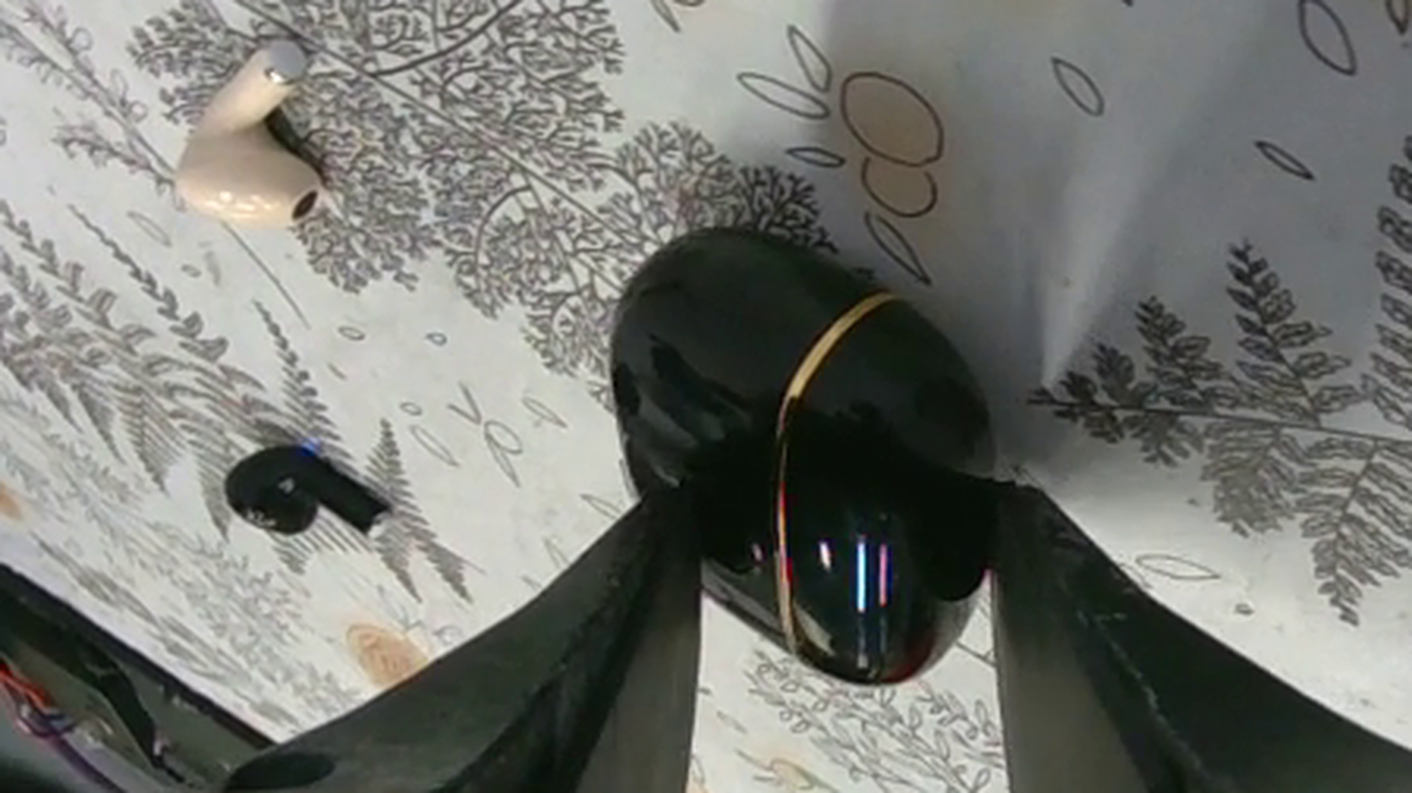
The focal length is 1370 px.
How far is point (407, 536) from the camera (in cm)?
25.5
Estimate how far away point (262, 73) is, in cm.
16.9
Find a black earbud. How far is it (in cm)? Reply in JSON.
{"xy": [281, 479], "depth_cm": 24.9}
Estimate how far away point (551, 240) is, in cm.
17.0
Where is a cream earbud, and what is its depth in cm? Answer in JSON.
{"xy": [246, 180], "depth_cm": 17.9}
